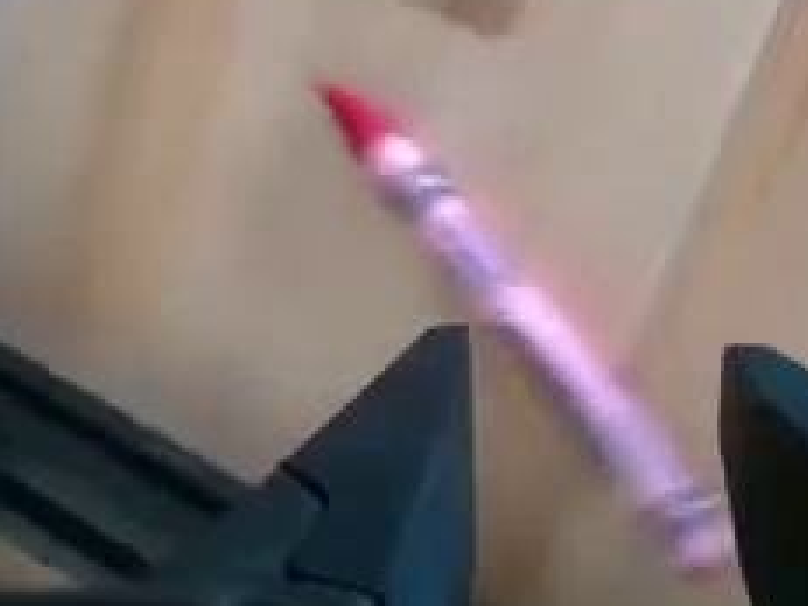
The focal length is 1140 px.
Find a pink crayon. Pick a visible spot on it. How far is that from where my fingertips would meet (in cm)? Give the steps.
Where the fingertips would meet: at (628, 384), depth ~ 10.9 cm
Pink crayon: at (631, 446), depth ~ 17.4 cm
Forward = object depth - fingertip depth = 17.4 - 10.9 = 6.5 cm
Right of the fingertips ~ 0.7 cm
Down from the fingertips ~ 2.1 cm
Distance = sqrt(forward**2 + right**2 + down**2) = sqrt(6.5**2 + 0.7**2 + 2.1**2) = 6.9 cm
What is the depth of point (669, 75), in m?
0.16
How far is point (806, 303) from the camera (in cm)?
16.0
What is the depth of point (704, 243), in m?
0.16
